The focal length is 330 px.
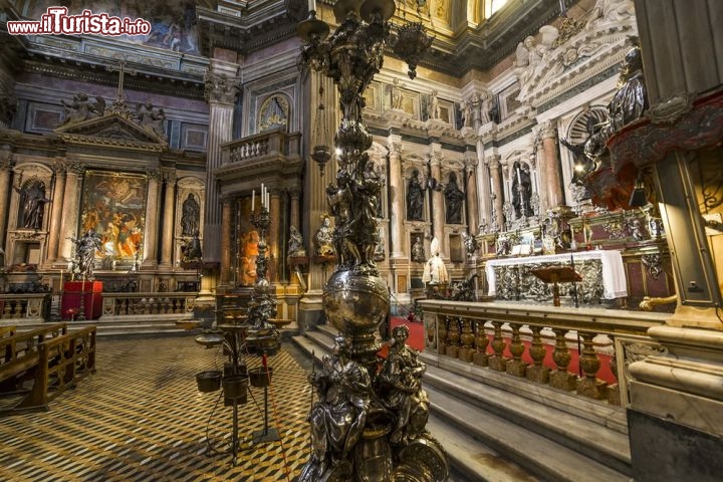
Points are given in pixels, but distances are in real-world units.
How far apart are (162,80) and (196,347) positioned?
13.8 metres

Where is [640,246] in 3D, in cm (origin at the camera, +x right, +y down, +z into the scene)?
(614, 12, 725)

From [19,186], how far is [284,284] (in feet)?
40.3

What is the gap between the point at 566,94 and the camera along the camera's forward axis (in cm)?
1055

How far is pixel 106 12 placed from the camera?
1533cm

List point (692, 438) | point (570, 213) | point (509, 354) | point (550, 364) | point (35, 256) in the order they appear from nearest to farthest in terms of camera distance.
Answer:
point (692, 438)
point (550, 364)
point (509, 354)
point (570, 213)
point (35, 256)

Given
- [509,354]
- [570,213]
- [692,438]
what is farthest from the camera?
[570,213]

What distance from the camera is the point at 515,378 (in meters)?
2.89

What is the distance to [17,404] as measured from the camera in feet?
12.5

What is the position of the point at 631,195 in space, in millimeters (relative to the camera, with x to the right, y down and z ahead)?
(2002, -339, 2441)

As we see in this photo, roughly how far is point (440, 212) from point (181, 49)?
587 inches

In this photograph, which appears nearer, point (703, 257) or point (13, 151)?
point (703, 257)

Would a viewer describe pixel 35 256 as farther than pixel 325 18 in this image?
Yes

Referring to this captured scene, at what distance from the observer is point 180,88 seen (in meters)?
15.6

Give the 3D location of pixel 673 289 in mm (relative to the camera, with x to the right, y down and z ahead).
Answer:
(6077, 949, 6410)

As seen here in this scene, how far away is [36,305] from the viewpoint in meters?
9.05

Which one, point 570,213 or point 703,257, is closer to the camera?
point 703,257

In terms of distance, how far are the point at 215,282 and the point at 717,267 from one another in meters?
10.8

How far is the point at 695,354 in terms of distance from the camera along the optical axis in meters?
1.69

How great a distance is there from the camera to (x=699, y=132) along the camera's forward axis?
64.4 inches

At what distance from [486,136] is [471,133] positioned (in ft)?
2.03

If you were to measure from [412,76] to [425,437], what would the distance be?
7.78 ft

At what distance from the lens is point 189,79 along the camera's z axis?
50.6ft
